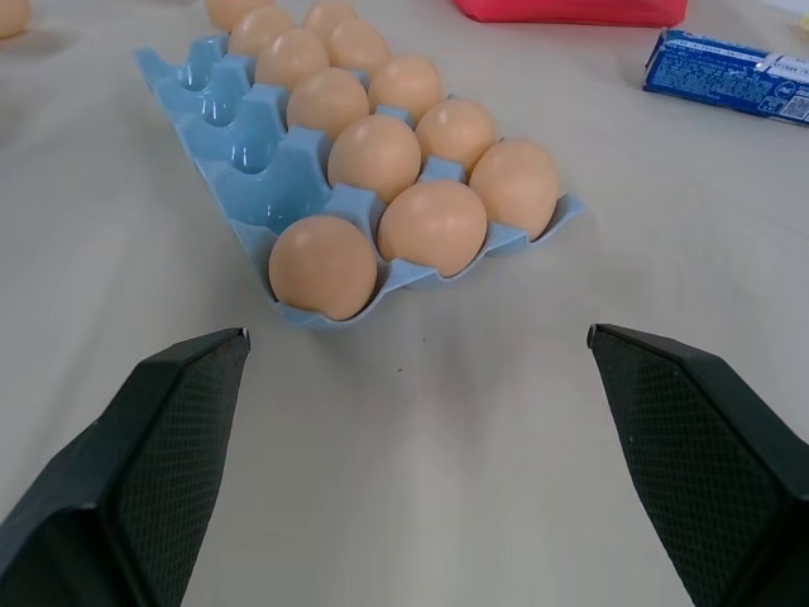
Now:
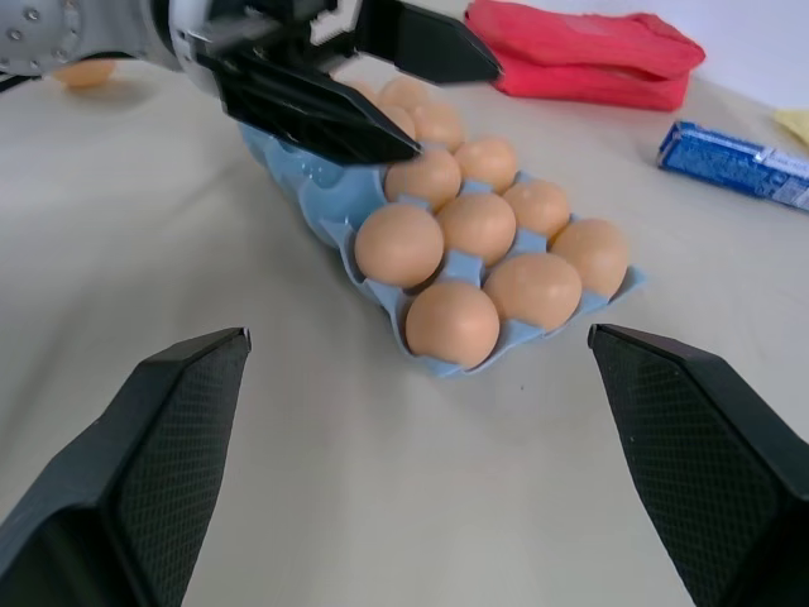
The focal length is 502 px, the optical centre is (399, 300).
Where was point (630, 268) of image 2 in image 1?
[563, 197]
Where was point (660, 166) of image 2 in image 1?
[645, 86]
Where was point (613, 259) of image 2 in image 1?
[540, 187]
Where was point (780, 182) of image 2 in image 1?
[788, 94]
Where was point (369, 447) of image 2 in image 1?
hidden
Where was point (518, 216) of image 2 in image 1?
[428, 142]
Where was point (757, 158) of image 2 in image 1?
[759, 66]
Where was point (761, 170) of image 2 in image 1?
[764, 80]
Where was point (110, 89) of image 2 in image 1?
[27, 40]
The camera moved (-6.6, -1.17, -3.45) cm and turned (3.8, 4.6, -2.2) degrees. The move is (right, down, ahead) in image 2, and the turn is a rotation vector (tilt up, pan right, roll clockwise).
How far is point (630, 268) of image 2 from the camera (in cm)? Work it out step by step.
In image 1: (563, 197)
Lens distortion: small
Without the rotation = (563, 197) rotated by (-3.8, -4.6, 2.2) degrees = (521, 239)
Parallax in x = 521 - 630 = -109 px
Pixels from centre = 521 - 399 = 122 px
Depth = (focal length · move right - pixels from centre · move ahead) / parallax = (502 · (-6.6) - 122 · (-3.45)) / (-109) = (-3313.2 - (-420.9)) / (-109) = -2892.3 / (-109) = 26.5 cm
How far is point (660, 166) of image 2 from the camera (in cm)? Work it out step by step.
In image 1: (645, 86)
Lens distortion: small
Without the rotation = (645, 86) rotated by (-3.8, -4.6, 2.2) degrees = (598, 139)
Parallax in x = 598 - 660 = -62 px
Pixels from centre = 598 - 399 = 199 px
Depth = (focal length · move right - pixels from centre · move ahead) / parallax = (502 · (-6.6) - 199 · (-3.45)) / (-62) = (-3313.2 - (-686.55)) / (-62) = -2626.65 / (-62) = 42.4 cm
